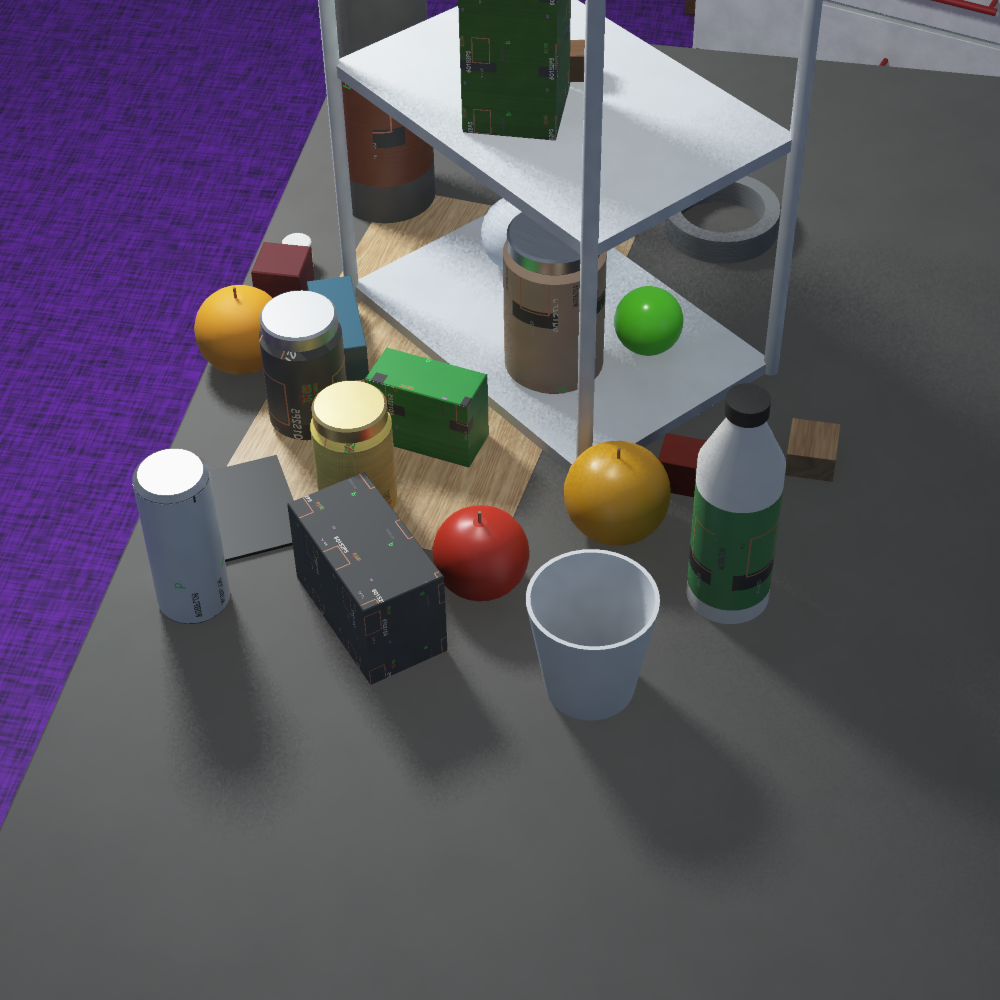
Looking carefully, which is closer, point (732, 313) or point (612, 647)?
point (612, 647)

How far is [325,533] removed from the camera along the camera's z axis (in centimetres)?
135.3

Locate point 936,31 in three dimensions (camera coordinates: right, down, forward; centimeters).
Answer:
(63.2, -67.8, 278.2)

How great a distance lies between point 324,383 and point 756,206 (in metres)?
0.469

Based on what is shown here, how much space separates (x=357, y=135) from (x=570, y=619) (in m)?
0.538

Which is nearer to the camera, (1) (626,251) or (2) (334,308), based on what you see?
(2) (334,308)

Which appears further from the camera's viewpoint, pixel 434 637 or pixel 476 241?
pixel 476 241

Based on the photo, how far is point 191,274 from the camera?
2854mm

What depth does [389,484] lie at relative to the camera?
4.754 ft

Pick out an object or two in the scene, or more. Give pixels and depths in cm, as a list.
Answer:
- cube [681,462]: 146.6 cm
- box [433,405]: 147.7 cm

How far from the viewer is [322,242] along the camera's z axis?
1.714 metres

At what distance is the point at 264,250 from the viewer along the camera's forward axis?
64.55 inches

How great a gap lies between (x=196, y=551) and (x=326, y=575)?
3.64 inches

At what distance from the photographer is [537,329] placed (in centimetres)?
150.0

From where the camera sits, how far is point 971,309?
1637 mm

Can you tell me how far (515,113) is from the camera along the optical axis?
1.408 m

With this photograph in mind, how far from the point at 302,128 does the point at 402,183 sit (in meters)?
1.463

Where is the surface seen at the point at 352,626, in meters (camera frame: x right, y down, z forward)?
(-0.103, 0.088, 1.343)
